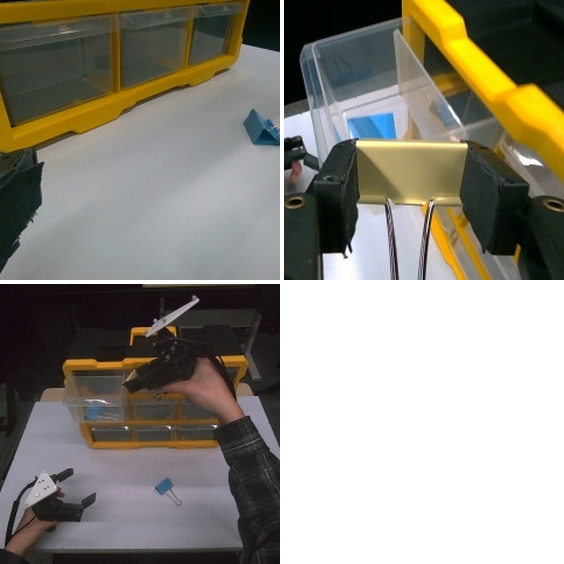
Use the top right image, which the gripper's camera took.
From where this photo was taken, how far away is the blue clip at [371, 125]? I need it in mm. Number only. 221
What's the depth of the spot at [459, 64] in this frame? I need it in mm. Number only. 156
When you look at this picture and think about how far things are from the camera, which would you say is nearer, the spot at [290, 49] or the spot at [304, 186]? spot at [304, 186]
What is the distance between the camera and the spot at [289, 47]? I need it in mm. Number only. 972
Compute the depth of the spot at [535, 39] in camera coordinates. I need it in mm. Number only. 166
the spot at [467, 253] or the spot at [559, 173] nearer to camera spot at [559, 173]
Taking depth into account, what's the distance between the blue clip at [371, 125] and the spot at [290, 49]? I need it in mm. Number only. 985
